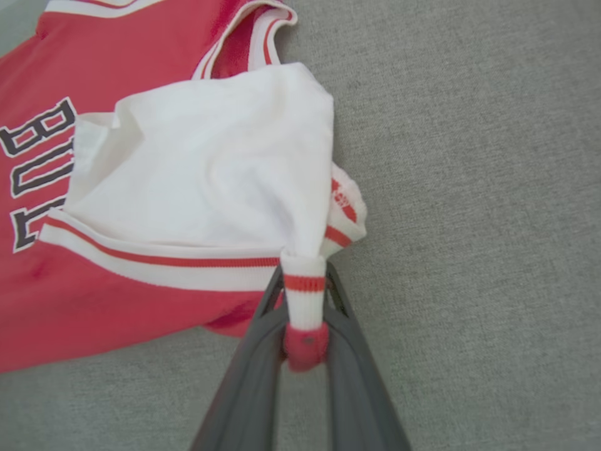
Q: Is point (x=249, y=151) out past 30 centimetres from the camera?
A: No
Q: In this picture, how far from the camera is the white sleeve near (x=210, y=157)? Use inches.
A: 4.8 inches
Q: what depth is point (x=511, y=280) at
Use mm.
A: 114 millimetres
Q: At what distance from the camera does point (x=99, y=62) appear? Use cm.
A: 18.6 centimetres
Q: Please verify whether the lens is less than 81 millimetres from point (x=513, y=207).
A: No
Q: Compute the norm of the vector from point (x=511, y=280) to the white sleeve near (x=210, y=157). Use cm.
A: 12.5 centimetres
